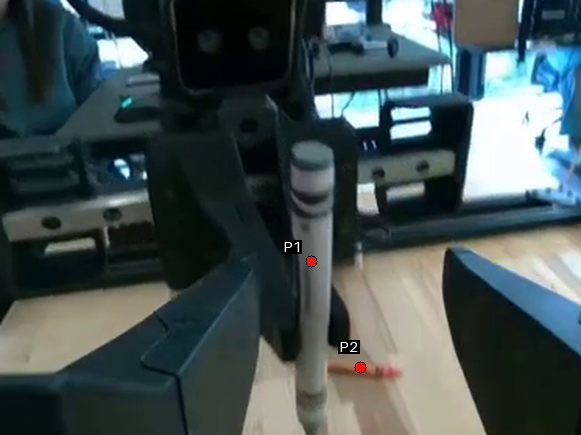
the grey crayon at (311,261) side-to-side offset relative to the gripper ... left: 0.4 inches
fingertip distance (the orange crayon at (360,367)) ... 15.4 inches
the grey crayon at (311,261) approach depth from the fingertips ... 0.2 inches
